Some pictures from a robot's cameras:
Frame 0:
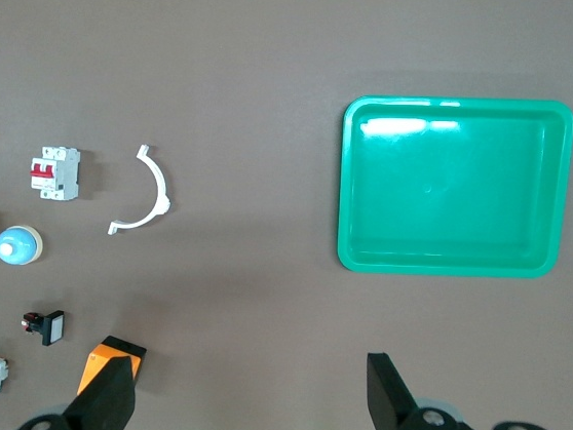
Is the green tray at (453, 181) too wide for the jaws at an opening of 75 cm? No.
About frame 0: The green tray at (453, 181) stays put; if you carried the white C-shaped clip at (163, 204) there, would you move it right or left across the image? right
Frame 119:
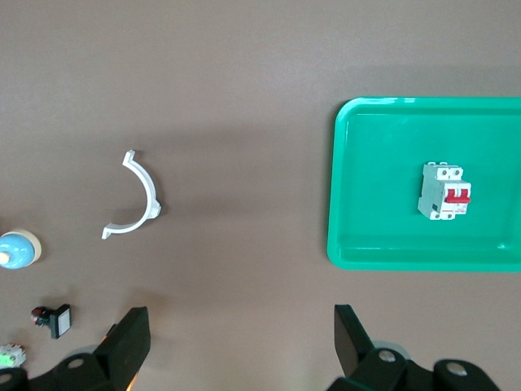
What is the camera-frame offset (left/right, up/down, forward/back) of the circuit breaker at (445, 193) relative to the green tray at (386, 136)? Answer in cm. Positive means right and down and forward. (6, 9, -5)
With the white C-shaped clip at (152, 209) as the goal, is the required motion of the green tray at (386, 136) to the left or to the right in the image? left
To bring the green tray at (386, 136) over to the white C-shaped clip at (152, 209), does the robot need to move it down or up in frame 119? down
